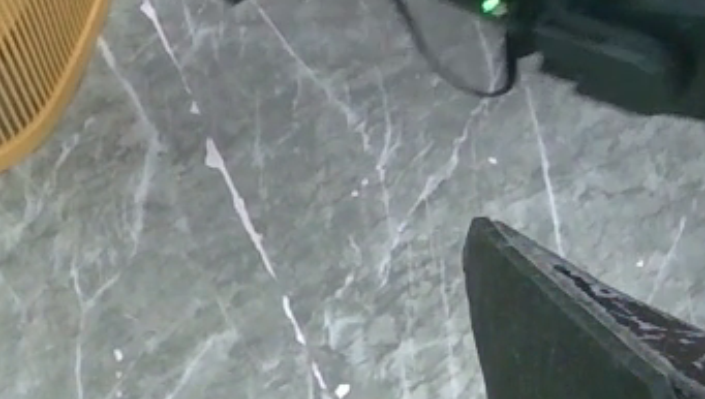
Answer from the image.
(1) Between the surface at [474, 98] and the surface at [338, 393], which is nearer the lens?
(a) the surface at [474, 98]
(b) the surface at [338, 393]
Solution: (b) the surface at [338, 393]
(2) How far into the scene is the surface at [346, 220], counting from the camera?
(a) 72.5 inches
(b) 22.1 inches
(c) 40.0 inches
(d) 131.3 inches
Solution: (b) 22.1 inches
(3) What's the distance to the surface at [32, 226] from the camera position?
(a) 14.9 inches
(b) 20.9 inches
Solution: (b) 20.9 inches
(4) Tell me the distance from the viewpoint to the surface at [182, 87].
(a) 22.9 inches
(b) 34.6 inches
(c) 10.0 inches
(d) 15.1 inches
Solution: (a) 22.9 inches
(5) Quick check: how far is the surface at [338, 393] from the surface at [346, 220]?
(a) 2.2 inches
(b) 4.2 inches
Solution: (b) 4.2 inches
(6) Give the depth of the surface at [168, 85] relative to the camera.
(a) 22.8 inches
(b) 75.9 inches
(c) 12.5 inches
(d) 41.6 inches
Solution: (a) 22.8 inches
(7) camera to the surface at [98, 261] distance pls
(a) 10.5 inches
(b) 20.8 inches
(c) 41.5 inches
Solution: (b) 20.8 inches
